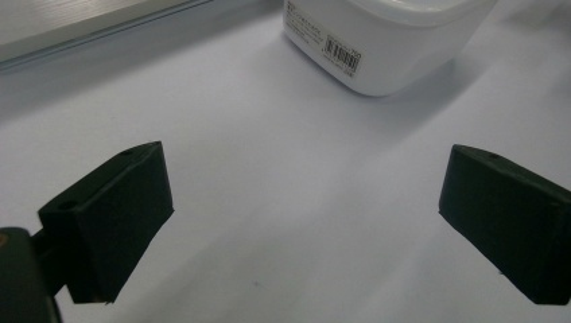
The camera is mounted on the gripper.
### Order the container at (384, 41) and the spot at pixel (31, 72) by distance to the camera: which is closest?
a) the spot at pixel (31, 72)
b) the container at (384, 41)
b)

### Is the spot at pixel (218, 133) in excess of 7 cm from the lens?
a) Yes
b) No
a)

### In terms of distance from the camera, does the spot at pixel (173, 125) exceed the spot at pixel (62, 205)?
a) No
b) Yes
b)

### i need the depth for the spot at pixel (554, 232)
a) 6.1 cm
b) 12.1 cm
a)

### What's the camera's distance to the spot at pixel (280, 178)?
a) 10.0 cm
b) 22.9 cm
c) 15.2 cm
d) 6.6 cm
c)

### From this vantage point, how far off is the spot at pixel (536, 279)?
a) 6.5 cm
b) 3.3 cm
a)

